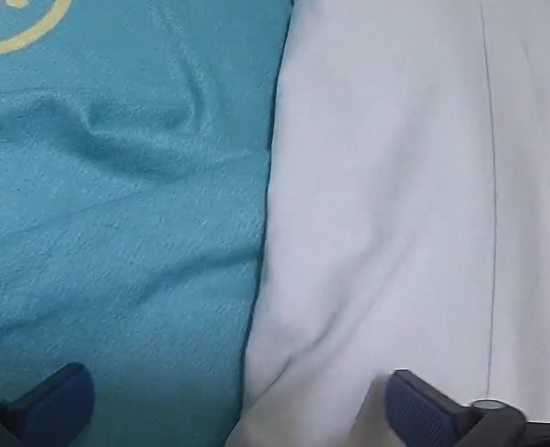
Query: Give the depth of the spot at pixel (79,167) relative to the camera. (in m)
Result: Close to 0.178 meters.
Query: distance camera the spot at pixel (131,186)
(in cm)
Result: It's 18.4 centimeters away.
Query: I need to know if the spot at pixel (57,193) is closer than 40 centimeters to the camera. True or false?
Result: true
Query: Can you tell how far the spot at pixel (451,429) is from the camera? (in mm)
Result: Somewhere near 103 millimeters.
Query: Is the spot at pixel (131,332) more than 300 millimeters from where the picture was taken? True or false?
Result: false
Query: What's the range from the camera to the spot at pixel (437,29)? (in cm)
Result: Somewhere near 26.6 centimeters.
